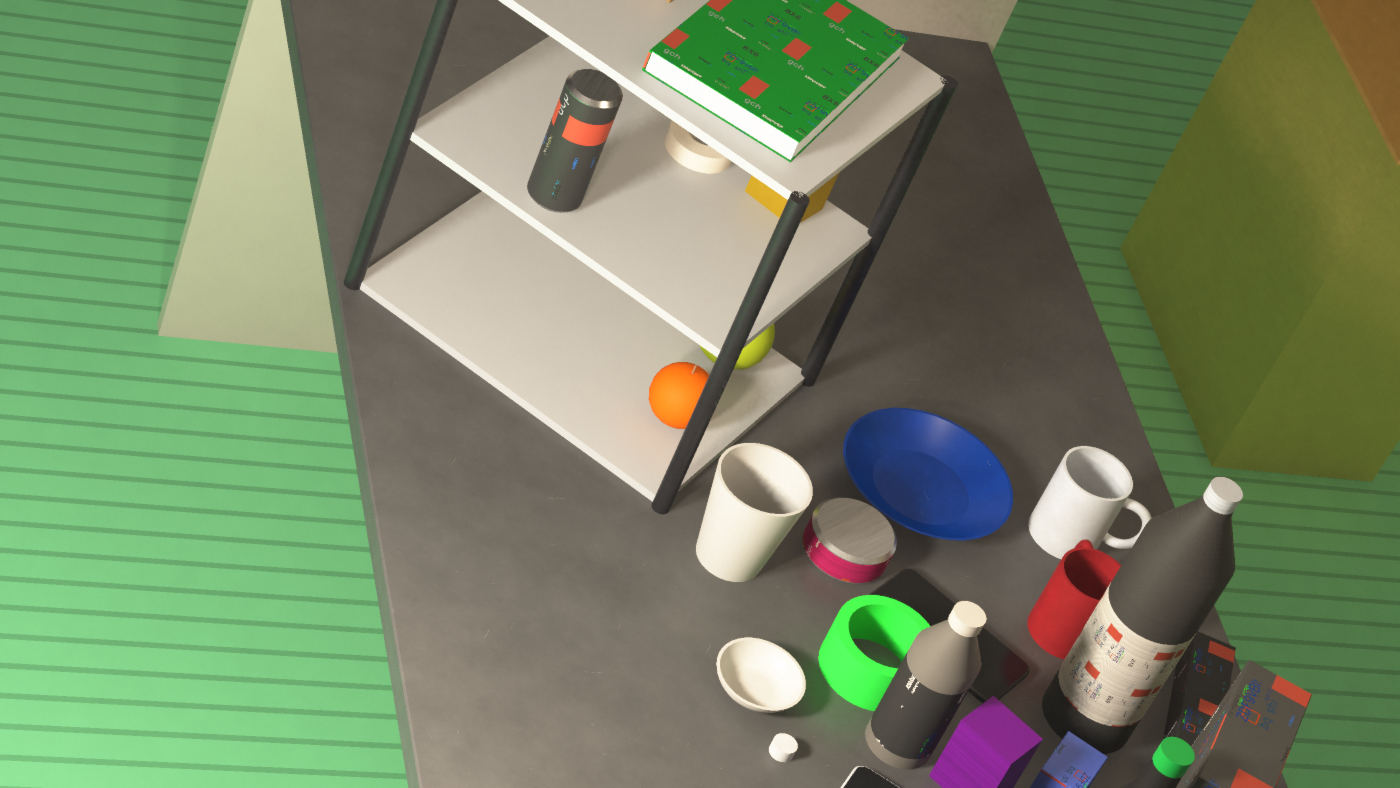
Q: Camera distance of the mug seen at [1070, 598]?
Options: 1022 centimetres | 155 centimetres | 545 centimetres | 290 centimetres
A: 290 centimetres
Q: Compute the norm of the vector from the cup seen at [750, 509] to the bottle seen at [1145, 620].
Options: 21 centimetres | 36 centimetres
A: 36 centimetres
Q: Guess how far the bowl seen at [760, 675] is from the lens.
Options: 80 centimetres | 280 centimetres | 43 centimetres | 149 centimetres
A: 280 centimetres
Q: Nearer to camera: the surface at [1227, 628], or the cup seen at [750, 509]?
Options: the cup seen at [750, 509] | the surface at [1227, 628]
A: the cup seen at [750, 509]
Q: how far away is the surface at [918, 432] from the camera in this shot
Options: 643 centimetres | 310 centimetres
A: 310 centimetres
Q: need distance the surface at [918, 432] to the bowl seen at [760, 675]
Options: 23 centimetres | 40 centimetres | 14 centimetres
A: 40 centimetres
